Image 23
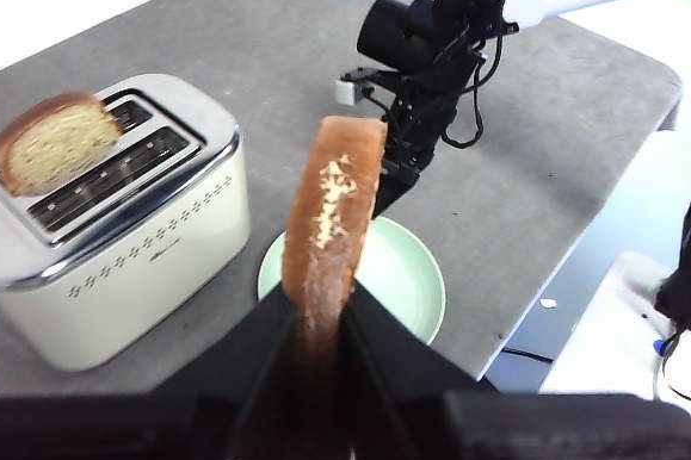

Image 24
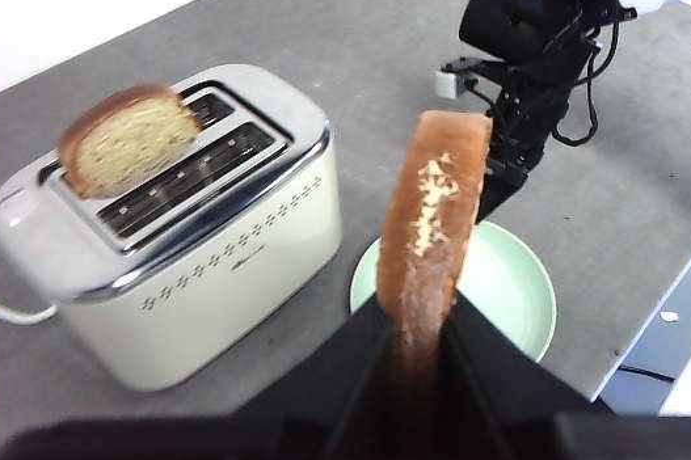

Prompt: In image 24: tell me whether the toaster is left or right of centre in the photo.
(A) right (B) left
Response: B

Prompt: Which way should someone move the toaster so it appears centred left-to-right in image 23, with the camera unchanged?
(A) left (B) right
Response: B

